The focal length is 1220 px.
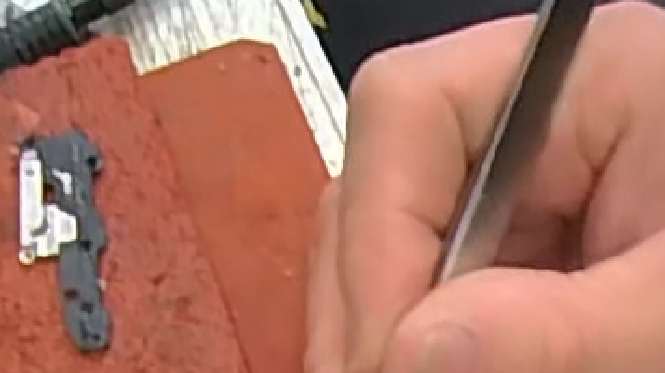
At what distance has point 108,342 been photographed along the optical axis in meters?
0.224

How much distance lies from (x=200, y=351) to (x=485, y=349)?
63 mm

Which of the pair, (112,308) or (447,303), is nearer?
(447,303)

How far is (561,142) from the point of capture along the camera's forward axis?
19.6cm

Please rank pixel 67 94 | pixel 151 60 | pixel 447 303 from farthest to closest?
pixel 151 60, pixel 67 94, pixel 447 303

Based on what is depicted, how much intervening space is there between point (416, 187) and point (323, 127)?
9.7 cm

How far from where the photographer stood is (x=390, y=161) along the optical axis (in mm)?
186

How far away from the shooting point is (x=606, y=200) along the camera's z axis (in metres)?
0.197

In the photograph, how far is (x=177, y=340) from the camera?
8.74 inches

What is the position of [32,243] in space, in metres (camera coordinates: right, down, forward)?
(-0.058, 0.011, 0.235)

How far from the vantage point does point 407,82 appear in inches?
7.46

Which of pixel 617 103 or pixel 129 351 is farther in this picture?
pixel 129 351

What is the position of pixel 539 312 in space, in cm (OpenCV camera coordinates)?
(3.0, 1.8, 18.2)

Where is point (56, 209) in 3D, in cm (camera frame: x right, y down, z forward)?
(-5.4, 0.5, 23.7)

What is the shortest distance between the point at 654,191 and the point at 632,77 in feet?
0.060

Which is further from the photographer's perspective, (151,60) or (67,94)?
(151,60)

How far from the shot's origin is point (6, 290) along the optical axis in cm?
23.2

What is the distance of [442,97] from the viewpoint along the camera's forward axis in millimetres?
185

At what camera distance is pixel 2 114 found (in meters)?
0.252

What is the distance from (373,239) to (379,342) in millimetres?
15

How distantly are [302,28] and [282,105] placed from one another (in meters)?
0.023

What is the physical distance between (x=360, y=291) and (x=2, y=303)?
3.21 inches

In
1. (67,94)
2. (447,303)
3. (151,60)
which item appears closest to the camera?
(447,303)
